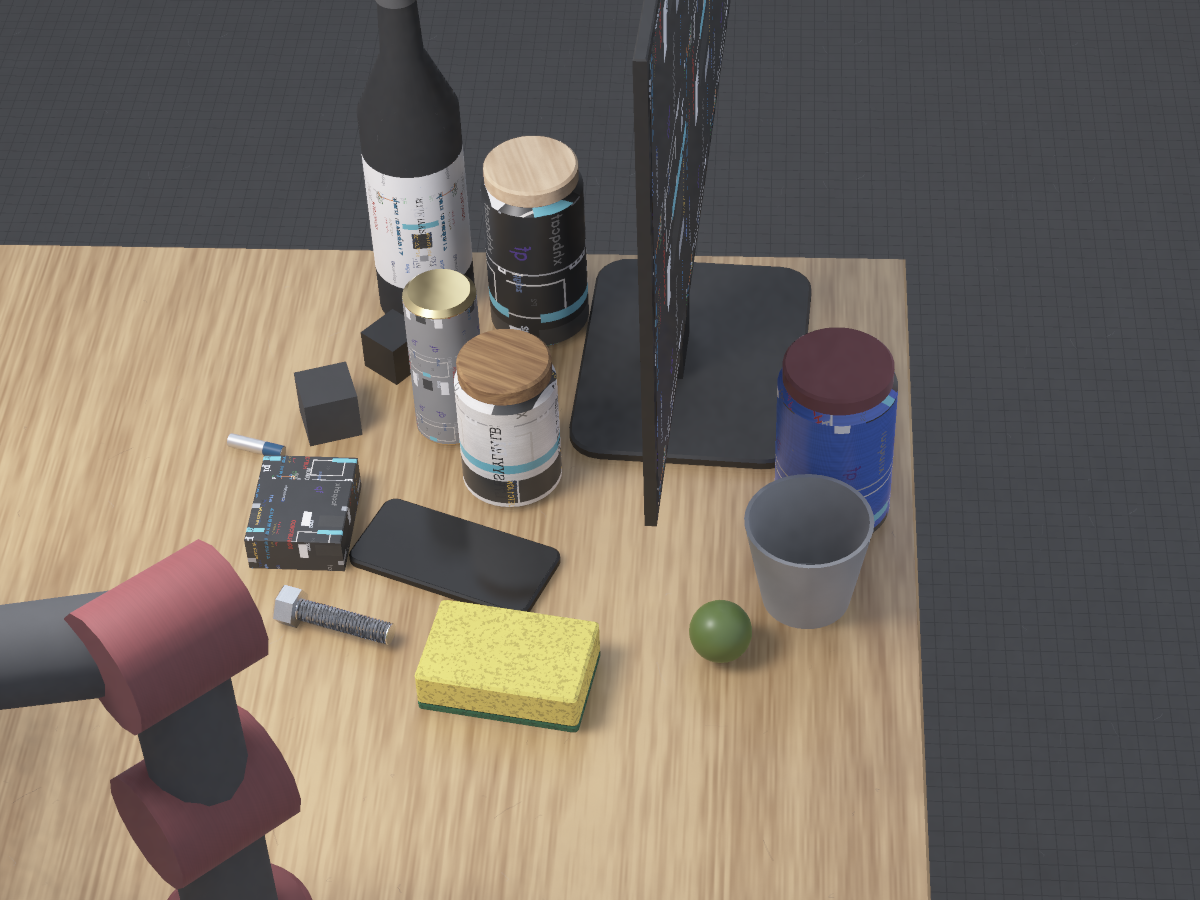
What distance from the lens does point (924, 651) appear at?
2.599m

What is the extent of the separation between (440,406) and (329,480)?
100 millimetres

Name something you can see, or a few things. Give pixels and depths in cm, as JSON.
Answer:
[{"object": "block", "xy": [387, 347], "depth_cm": 188.6}, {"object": "cup", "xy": [808, 536], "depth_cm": 174.6}]

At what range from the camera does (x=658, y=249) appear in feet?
4.889

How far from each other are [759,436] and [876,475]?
0.134 metres

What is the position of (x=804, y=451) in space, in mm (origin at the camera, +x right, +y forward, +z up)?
(140, 1713, -1)

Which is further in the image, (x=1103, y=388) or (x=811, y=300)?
(x=1103, y=388)

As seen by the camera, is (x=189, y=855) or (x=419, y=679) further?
(x=419, y=679)

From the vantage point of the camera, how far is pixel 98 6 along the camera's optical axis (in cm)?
347.3

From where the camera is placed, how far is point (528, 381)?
5.687ft

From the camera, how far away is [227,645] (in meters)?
1.319

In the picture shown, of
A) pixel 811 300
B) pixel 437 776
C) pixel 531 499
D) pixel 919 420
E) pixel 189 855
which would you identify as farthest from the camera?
pixel 919 420

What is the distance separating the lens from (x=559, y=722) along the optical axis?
5.436 ft

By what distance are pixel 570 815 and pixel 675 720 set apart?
0.104m

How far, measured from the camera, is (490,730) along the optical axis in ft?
5.466

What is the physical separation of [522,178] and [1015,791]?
95.2 centimetres

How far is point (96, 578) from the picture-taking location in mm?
1775

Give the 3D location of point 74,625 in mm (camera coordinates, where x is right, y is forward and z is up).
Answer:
(-277, 1317, -93)
